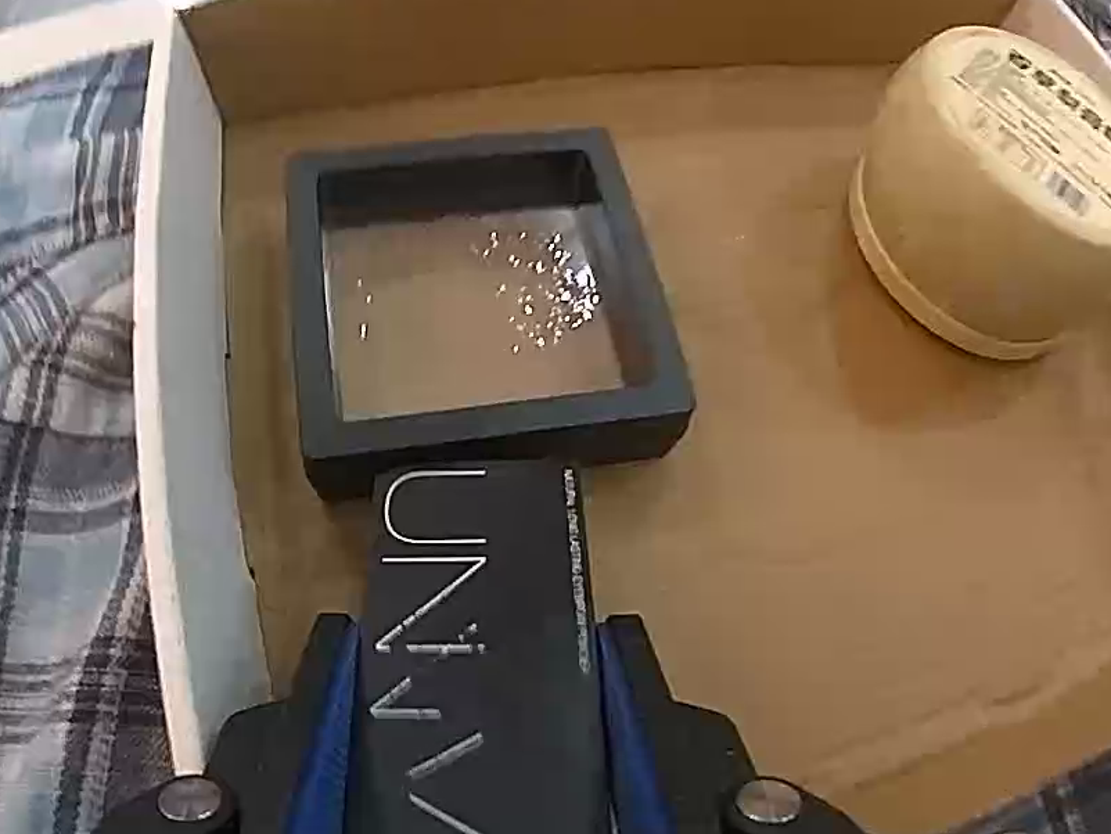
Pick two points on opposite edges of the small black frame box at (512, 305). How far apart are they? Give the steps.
Real span ≈ 7.0 cm
Edge pixels: (291, 329), (663, 289)
Apparent span = sqrt((663 - 291)^2 + (329 - 289)^2) = 374 px
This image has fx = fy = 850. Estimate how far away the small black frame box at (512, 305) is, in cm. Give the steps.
Depth = focal length * real span / apparent span = 850 * 7.0 / 374 = 15.9 cm
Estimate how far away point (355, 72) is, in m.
0.189
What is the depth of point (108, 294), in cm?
17.3
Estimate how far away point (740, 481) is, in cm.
16.2
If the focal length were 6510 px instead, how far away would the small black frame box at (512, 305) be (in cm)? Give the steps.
Depth = focal length * real span / apparent span = 6510 * 7.0 / 374 = 121.8 cm
